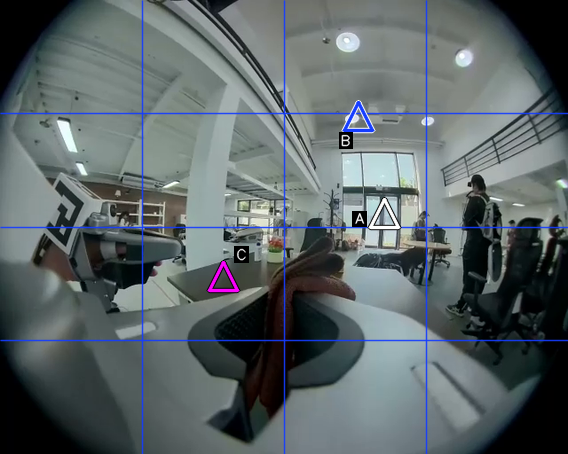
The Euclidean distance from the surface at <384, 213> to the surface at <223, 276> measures 6.28 meters.
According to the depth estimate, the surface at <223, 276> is 0.65 meters from the camera.
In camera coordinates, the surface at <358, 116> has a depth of 3.62 meters.
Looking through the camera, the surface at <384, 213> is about 4.85 meters away.
